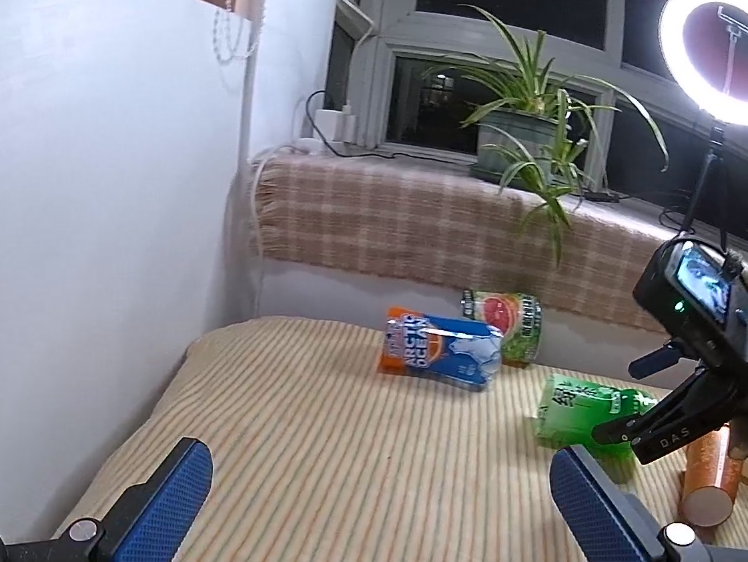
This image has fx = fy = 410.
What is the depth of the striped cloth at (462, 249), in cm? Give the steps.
Real span ~ 13.8 cm
Endpoints: (455, 288), (475, 179)
Apparent span = sqrt((475 - 455)**2 + (288 - 179)**2) = 111 px
Distance = focal length * real span / apparent span = 410 * 13.8 / 111 = 51.0 cm
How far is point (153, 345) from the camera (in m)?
0.392
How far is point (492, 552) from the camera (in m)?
0.245
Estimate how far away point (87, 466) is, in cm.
29.7
